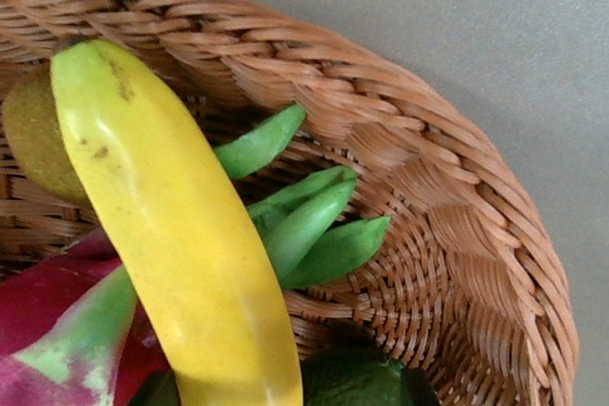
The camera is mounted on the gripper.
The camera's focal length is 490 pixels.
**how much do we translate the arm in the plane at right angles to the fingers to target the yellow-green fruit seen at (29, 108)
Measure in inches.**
Move 3.3 inches to the left and 3.6 inches up to align with the yellow-green fruit seen at (29, 108).

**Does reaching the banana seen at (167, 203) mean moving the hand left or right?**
Should be left.

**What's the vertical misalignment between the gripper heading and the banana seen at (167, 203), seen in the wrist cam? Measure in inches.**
A correction of 2.5 inches up.

